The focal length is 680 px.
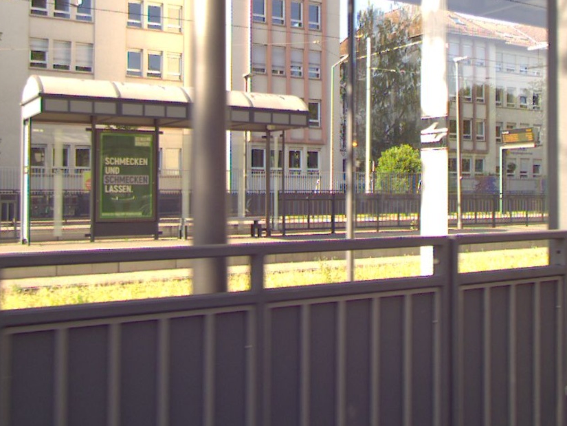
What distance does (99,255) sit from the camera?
1104 centimetres

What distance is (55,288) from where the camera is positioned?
30.7 ft

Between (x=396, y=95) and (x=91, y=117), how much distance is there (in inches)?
1649

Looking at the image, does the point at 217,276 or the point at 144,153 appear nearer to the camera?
the point at 217,276

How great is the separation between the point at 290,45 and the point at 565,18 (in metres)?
44.2

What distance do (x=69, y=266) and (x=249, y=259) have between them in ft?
10.7

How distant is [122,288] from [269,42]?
38.0 meters

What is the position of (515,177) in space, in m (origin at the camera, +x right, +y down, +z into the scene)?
(22.41, -3.30, 65.60)

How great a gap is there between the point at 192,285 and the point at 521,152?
61.8 m

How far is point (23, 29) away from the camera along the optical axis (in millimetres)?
41837

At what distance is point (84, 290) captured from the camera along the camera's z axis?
31.2ft

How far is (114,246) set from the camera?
11.4m

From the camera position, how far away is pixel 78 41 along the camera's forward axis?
43936 millimetres

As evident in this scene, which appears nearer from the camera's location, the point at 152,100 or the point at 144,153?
the point at 152,100

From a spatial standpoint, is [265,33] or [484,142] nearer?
[265,33]

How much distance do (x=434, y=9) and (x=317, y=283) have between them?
22.3ft

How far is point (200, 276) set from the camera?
1072 centimetres

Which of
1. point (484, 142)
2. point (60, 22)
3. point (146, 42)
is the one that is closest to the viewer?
point (60, 22)

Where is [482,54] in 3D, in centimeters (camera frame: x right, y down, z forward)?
(1812, -1386, 6111)

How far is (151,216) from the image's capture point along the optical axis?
14464 millimetres

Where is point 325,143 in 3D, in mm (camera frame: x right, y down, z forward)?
(2935, -4668, 47243)

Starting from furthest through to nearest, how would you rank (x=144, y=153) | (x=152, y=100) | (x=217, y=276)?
(x=144, y=153) > (x=152, y=100) > (x=217, y=276)

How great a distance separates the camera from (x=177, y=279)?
33.8 feet
